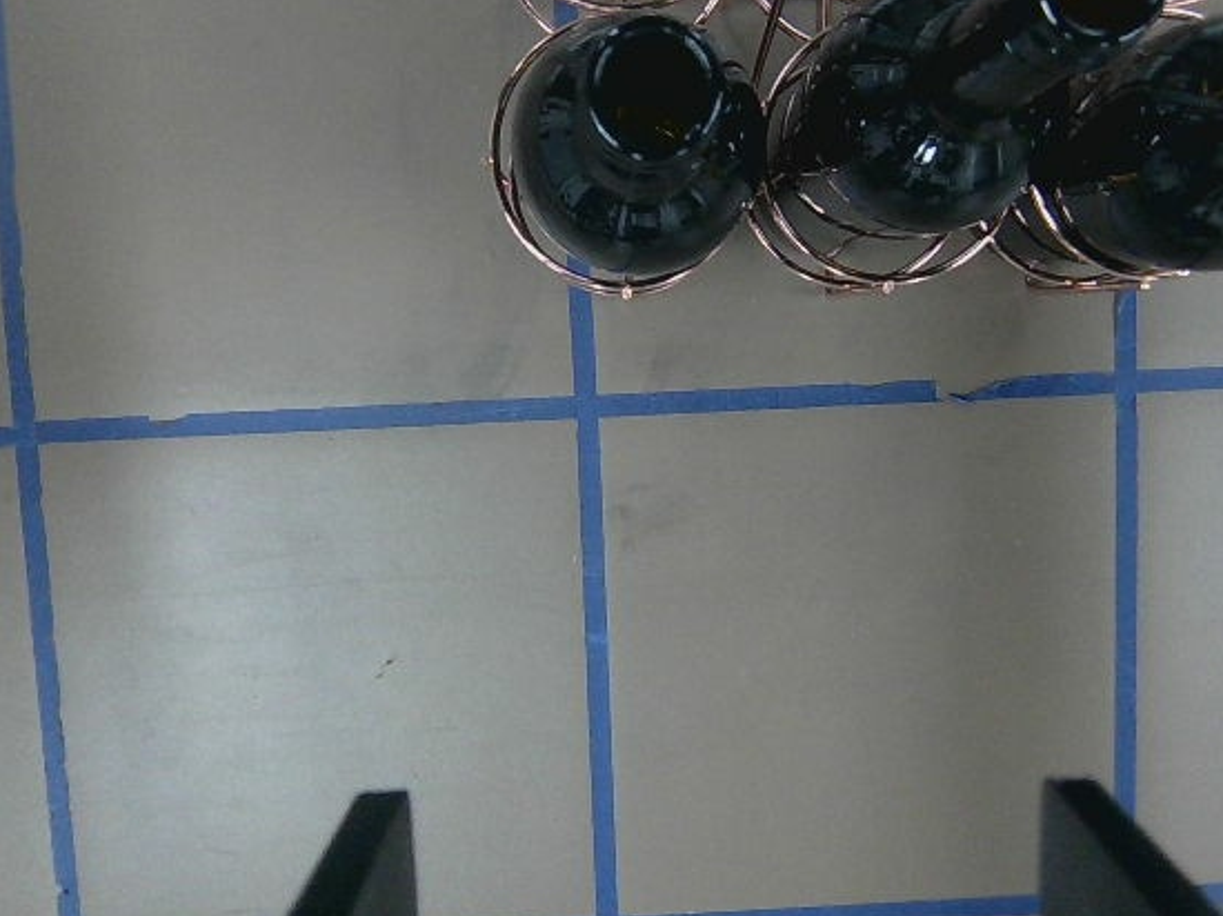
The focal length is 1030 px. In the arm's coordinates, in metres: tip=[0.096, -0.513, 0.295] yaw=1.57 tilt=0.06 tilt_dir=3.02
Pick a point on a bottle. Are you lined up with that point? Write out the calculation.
Bottle: pixel (928, 98)
Spot straight below the gripper: (667, 539)
Offset right in the picture ~ 0.063 m
Offset up in the picture ~ 0.138 m
Picture right, in the arm's axes = (cos(yaw), sin(yaw)) = (cos(1.57), sin(1.57)) = (0.001, 1.000)
Picture up, in the arm's axes = (-sin(yaw), cos(yaw)) = (-1.000, 0.001)
Move = offset right * picture right + offset up * picture up = 0.063 * (0.001, 1.000) + 0.138 * (-1.000, 0.001) = (-0.138, 0.063) m
Target = tip + move = (0.096, -0.513) + (-0.138, 0.063) = (-0.042, -0.450) m
Distance to move = sqrt((-0.138)**2 + 0.063**2) = 0.152 m
Lined up (within 0.02 m)? 0.152 >= 0.02, so no
